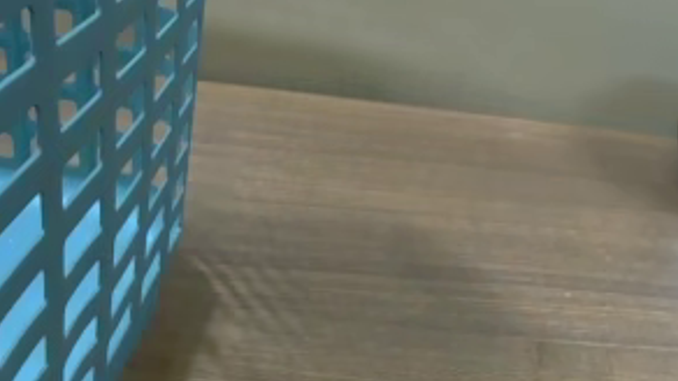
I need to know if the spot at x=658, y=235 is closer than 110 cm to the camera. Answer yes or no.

Yes

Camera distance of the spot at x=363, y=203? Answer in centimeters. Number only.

48.5

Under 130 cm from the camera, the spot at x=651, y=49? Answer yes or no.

Yes

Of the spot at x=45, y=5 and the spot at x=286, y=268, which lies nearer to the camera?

spot at x=45, y=5

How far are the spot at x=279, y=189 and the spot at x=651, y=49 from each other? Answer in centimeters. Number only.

33.1

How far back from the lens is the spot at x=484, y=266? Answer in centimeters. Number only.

43.3

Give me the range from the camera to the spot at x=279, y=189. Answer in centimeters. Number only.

49.1

